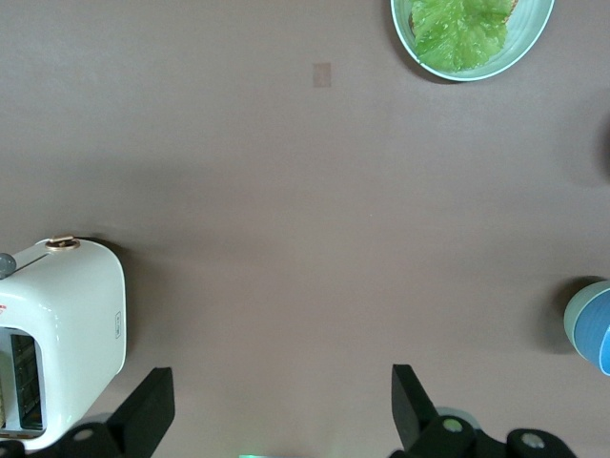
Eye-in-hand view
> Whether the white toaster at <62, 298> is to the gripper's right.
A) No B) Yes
A) No
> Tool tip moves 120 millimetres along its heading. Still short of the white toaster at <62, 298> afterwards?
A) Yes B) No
A) Yes
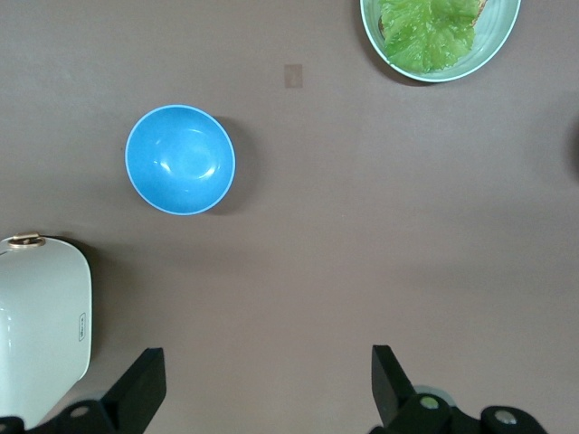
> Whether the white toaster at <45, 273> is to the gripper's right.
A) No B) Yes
A) No
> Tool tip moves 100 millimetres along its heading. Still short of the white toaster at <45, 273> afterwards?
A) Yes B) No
A) Yes
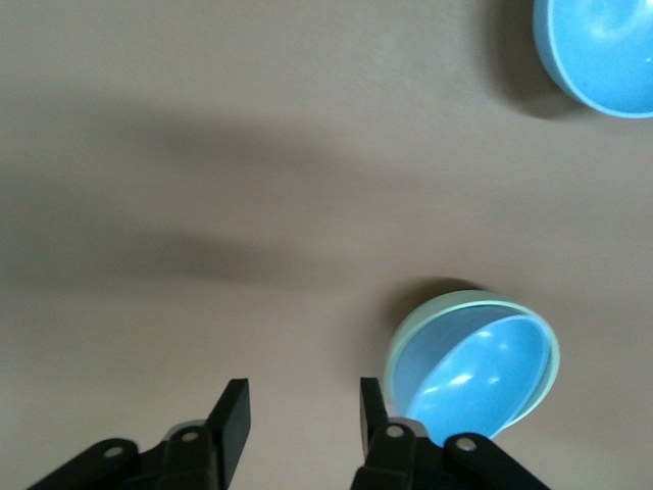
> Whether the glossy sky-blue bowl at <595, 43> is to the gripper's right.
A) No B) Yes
B) Yes
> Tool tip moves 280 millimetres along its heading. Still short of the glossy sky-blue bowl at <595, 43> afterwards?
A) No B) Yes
A) No
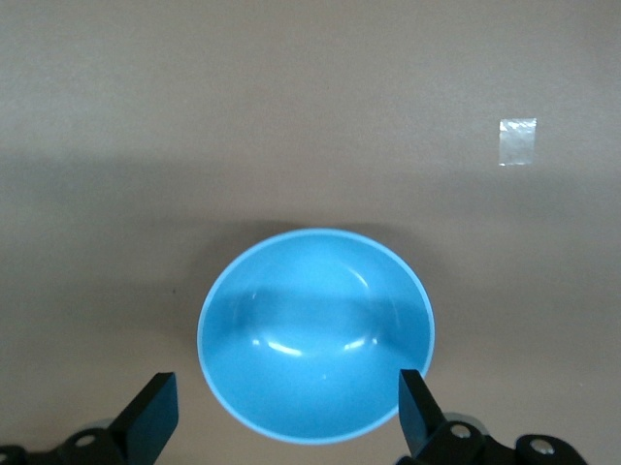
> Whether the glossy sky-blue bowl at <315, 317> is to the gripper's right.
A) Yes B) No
A) Yes
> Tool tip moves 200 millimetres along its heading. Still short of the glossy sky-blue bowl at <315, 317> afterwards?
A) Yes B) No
B) No
